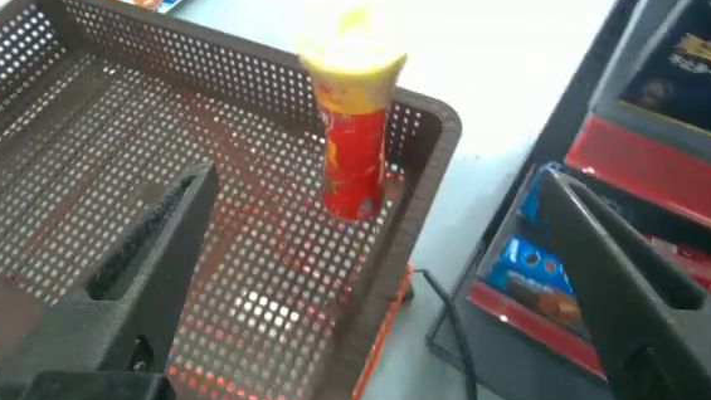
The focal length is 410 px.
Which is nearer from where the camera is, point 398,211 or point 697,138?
point 697,138

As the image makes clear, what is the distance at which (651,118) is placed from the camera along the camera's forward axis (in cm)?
29.3

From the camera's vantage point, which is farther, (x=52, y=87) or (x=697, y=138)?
(x=52, y=87)

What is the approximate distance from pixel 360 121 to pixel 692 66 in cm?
21.6

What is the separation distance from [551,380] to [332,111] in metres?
0.902

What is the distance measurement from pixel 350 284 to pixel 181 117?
276 mm

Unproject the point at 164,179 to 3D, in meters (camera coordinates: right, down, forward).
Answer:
(-0.203, -0.022, 0.431)

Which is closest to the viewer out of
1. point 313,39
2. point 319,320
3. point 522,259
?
point 313,39

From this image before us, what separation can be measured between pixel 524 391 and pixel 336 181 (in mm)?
801

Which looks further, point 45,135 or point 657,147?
point 45,135

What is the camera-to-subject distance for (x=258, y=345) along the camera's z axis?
35.4cm

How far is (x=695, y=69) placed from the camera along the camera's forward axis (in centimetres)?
26.9

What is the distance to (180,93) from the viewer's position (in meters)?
0.486

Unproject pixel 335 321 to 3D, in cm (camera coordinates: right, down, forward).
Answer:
(-1.8, 10.7, 36.1)

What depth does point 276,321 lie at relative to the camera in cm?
36.3

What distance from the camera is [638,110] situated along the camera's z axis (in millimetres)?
297

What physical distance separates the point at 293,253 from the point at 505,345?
731 mm

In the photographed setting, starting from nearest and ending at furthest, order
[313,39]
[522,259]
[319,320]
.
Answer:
[313,39], [319,320], [522,259]

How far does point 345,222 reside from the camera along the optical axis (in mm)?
405

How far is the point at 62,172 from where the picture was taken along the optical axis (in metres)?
0.433

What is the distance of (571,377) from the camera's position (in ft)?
2.963

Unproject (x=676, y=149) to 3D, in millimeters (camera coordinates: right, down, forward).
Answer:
(221, -35, 287)

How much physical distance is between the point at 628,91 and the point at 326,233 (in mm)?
271
